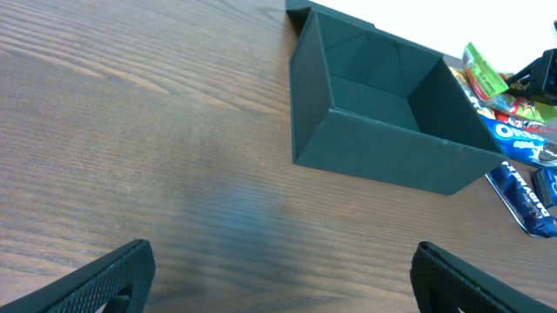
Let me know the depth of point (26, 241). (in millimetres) About 175 mm
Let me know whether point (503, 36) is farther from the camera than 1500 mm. Nope
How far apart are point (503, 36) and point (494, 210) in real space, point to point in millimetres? About 496 mm
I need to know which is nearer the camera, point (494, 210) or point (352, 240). Point (352, 240)
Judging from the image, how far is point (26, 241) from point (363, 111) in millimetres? About 360 mm
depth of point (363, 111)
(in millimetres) About 383 mm
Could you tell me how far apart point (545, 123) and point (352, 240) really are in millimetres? About 474 mm
